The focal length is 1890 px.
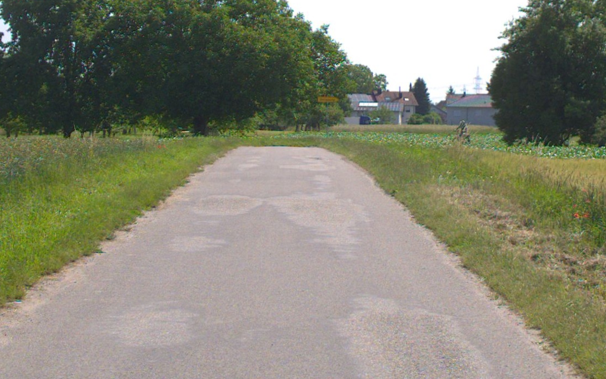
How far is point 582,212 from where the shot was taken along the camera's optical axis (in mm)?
22132

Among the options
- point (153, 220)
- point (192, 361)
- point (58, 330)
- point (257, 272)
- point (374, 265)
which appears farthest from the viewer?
point (153, 220)

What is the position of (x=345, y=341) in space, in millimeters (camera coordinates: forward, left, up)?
(12369, -278, -984)

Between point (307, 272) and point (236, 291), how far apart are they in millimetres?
1863

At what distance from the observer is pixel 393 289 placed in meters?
16.0

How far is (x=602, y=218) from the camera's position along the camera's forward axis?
69.8ft

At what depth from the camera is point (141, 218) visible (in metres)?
23.5

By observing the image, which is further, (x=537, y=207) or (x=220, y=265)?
(x=537, y=207)

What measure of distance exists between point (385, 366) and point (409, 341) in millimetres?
1076

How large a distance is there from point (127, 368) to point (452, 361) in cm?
203

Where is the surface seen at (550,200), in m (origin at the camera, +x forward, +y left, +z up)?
(25.70, -3.36, -0.15)

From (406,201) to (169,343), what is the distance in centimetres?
1794

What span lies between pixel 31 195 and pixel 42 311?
35.5 ft

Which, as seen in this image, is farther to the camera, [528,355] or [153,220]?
[153,220]

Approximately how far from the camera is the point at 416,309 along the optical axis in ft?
47.4

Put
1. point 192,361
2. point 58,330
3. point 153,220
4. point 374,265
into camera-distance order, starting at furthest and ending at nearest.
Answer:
1. point 153,220
2. point 374,265
3. point 58,330
4. point 192,361

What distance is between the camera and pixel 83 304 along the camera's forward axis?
1467 cm

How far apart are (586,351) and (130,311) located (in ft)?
13.1

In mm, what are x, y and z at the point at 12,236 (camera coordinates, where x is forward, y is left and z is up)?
(18852, 2894, -464)

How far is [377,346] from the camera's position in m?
12.2

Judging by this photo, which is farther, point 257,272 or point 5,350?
point 257,272

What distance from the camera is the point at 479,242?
20.1m

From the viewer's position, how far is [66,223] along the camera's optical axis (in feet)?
67.4
